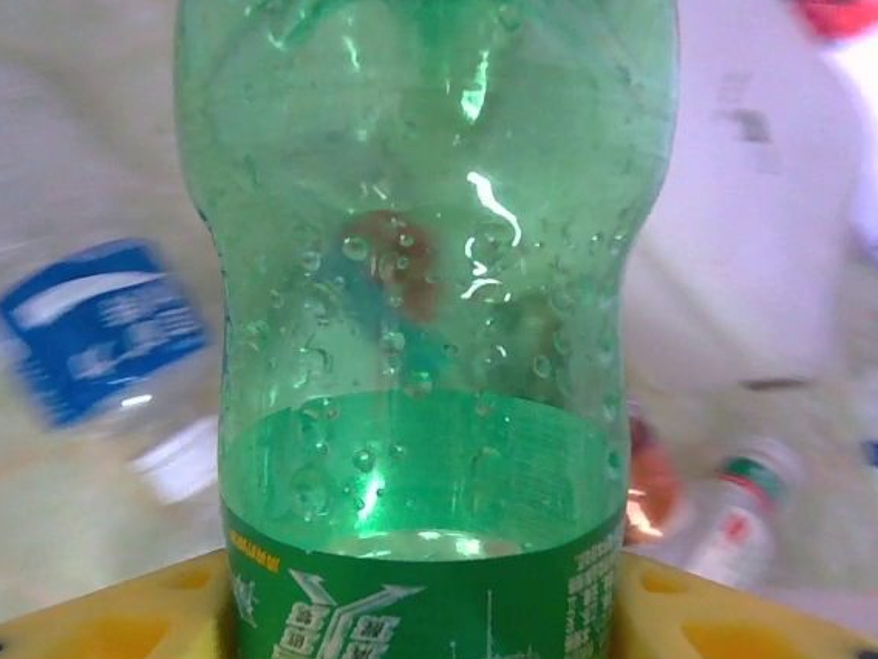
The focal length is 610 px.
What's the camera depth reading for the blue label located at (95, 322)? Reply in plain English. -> Relative to the camera, the blue label located at (95, 322) sits at a depth of 19.4 cm.
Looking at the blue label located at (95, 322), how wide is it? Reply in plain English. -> The blue label located at (95, 322) is roughly 5.8 cm across.
